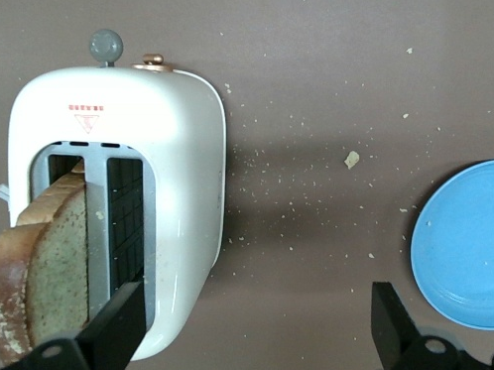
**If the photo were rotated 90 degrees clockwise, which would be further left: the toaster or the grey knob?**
The toaster.

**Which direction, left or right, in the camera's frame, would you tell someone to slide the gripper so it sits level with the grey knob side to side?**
Left.

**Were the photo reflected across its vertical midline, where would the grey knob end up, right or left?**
Right.

